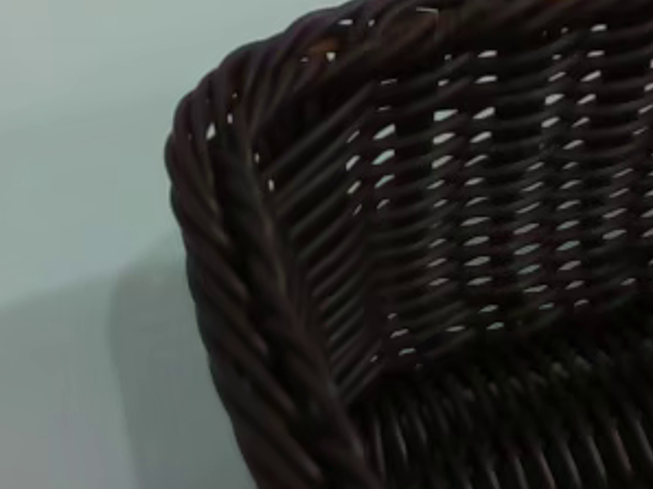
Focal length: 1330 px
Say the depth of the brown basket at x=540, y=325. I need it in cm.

about 43.2 centimetres

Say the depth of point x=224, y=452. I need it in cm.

about 39.8 centimetres

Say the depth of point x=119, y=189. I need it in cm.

about 45.2 centimetres

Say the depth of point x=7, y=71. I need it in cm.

about 48.2 centimetres

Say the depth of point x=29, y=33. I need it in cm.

about 49.5 centimetres

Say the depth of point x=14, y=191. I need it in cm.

about 44.7 centimetres

